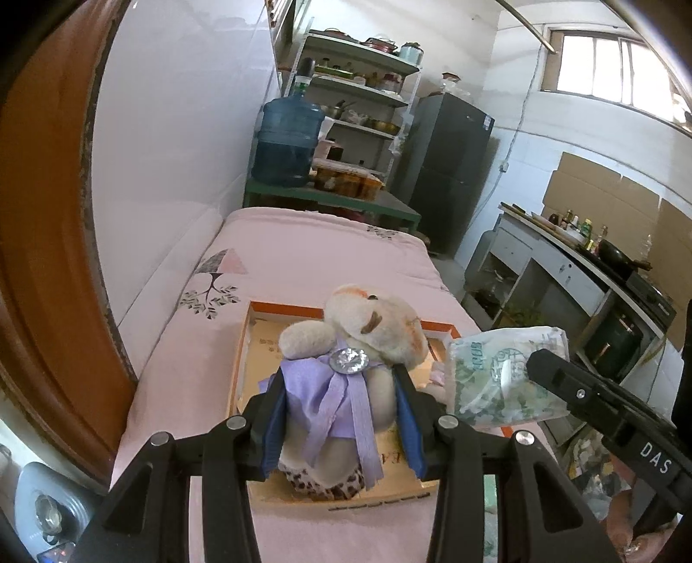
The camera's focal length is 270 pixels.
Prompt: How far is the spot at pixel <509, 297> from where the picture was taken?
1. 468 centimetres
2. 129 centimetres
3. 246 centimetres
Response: 2

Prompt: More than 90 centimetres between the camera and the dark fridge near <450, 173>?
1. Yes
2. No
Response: 1

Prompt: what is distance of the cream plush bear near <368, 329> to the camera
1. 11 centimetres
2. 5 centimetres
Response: 1

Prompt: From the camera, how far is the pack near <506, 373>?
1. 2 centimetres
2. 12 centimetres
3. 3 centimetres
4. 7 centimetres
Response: 2

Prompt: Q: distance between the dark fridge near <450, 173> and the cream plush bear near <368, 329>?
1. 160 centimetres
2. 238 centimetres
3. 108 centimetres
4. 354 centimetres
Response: 2

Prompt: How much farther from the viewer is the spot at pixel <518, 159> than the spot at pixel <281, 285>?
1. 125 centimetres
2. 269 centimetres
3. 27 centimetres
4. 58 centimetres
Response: 1

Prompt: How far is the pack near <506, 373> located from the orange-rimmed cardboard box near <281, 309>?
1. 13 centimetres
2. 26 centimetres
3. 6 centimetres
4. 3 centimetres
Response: 2

